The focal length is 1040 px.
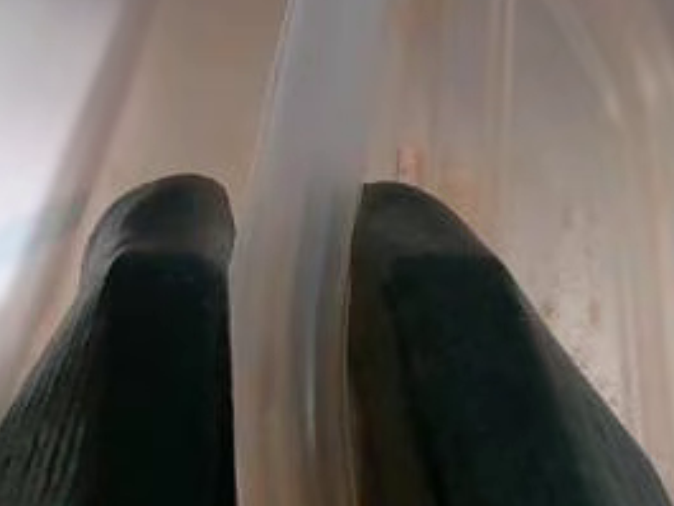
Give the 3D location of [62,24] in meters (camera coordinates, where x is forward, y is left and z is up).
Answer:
(0.208, 0.057, 0.047)

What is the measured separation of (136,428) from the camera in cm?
6.3

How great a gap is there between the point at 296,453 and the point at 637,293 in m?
0.153

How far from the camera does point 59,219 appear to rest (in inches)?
8.21

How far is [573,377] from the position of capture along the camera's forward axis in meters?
0.071

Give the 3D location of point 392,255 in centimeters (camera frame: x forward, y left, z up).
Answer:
(7.7, -0.4, 0.0)

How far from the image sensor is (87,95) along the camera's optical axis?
21.2 cm

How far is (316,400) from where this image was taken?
0.076 metres

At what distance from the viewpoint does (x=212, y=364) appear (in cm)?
6.7

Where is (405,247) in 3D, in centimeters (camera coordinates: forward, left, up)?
(7.7, -0.5, 0.0)

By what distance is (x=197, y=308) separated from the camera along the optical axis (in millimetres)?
69

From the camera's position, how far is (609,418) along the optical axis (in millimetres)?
70

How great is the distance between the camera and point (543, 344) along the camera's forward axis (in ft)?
0.236

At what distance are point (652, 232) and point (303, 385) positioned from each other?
0.545 feet
